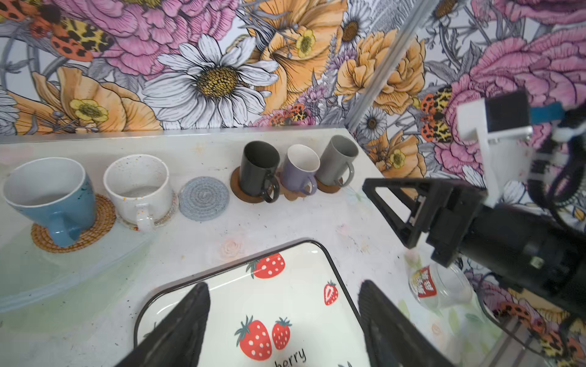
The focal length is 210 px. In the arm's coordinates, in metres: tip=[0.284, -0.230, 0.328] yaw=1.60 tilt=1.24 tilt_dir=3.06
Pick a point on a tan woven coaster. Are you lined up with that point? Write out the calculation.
Tan woven coaster: pixel (100, 228)
Going straight down, the gripper lands at: (220, 360)
Gap right in the picture ≈ -0.240 m
Gap up in the picture ≈ 0.166 m
Picture right, in the arm's axes = (cos(yaw), sin(yaw)) = (cos(1.60), sin(1.60)) = (-0.029, 1.000)
Picture up, in the arm's axes = (-sin(yaw), cos(yaw)) = (-1.000, -0.029)
Move = gap right × picture right + gap up × picture up = -0.240 × (-0.029, 1.000) + 0.166 × (-1.000, -0.029) = (-0.159, -0.245) m
Target = tip + move = (0.284, -0.230) + (-0.159, -0.245) = (0.125, -0.475) m
Length of the move = √((-0.159)² + (-0.245)²) = 0.292 m
Lined up (within 0.02 m)? 0.292 ≥ 0.02, so no
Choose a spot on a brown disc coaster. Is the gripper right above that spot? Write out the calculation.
Brown disc coaster: pixel (235, 185)
Going straight down, the gripper lands at: (220, 360)
Gap right in the picture ≈ -0.028 m, ignoring height (the point only appears right of the landing spot because of the viewpoint)
Gap up in the picture ≈ 0.306 m
Picture right, in the arm's axes = (cos(yaw), sin(yaw)) = (cos(1.60), sin(1.60)) = (-0.029, 1.000)
Picture up, in the arm's axes = (-sin(yaw), cos(yaw)) = (-1.000, -0.029)
Move = gap right × picture right + gap up × picture up = -0.028 × (-0.029, 1.000) + 0.306 × (-1.000, -0.029) = (-0.305, -0.037) m
Target = tip + move = (0.284, -0.230) + (-0.305, -0.037) = (-0.021, -0.267) m
Length of the move = √((-0.305)² + (-0.037)²) = 0.307 m
Lined up (within 0.02 m)? 0.307 ≥ 0.02, so no
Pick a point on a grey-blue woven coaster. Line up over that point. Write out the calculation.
Grey-blue woven coaster: pixel (204, 195)
Going straight down, the gripper lands at: (220, 360)
Gap right in the picture ≈ -0.089 m
Gap up in the picture ≈ 0.267 m
Picture right, in the arm's axes = (cos(yaw), sin(yaw)) = (cos(1.60), sin(1.60)) = (-0.029, 1.000)
Picture up, in the arm's axes = (-sin(yaw), cos(yaw)) = (-1.000, -0.029)
Move = gap right × picture right + gap up × picture up = -0.089 × (-0.029, 1.000) + 0.267 × (-1.000, -0.029) = (-0.264, -0.097) m
Target = tip + move = (0.284, -0.230) + (-0.264, -0.097) = (0.020, -0.327) m
Length of the move = √((-0.264)² + (-0.097)²) = 0.281 m
Lined up already (within 0.02 m)? 0.281 ≥ 0.02, so no
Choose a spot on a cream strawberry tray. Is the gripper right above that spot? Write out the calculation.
Cream strawberry tray: pixel (281, 317)
Going straight down, the gripper lands at: (220, 360)
Gap right in the picture ≈ 0.095 m
Gap up in the picture ≈ 0.055 m
Picture right, in the arm's axes = (cos(yaw), sin(yaw)) = (cos(1.60), sin(1.60)) = (-0.029, 1.000)
Picture up, in the arm's axes = (-sin(yaw), cos(yaw)) = (-1.000, -0.029)
Move = gap right × picture right + gap up × picture up = 0.095 × (-0.029, 1.000) + 0.055 × (-1.000, -0.029) = (-0.058, 0.093) m
Target = tip + move = (0.284, -0.230) + (-0.058, 0.093) = (0.226, -0.137) m
Length of the move = √((-0.058)² + 0.093²) = 0.110 m
Lined up (within 0.02 m)? 0.110 ≥ 0.02, so no
